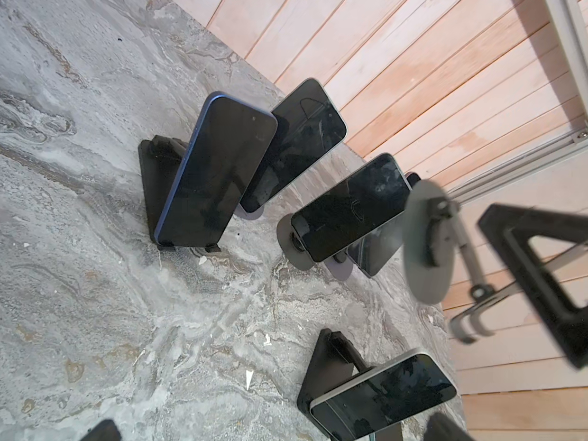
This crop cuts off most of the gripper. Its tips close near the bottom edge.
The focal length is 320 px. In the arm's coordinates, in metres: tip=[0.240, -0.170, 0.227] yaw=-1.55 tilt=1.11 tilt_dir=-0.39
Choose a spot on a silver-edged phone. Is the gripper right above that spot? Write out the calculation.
Silver-edged phone: at (381, 397)
Where the gripper would land: (85, 438)
Error right in the image ≈ 0.256 m
Error up in the image ≈ 0.034 m
Image right, in the arm's axes = (cos(yaw), sin(yaw)) = (cos(-1.55), sin(-1.55)) = (0.021, -1.000)
Image up, in the arm's axes = (-sin(yaw), cos(yaw)) = (1.000, 0.021)
Move = error right × image right + error up × image up = 0.256 × (0.021, -1.000) + 0.034 × (1.000, 0.021) = (0.039, -0.255) m
New position = tip + move = (0.240, -0.170) + (0.039, -0.255) = (0.279, -0.425) m
Length of the move = √(0.039² + (-0.255)²) = 0.258 m
Lined up (within 0.02 m)? 0.258 ≥ 0.02, so no
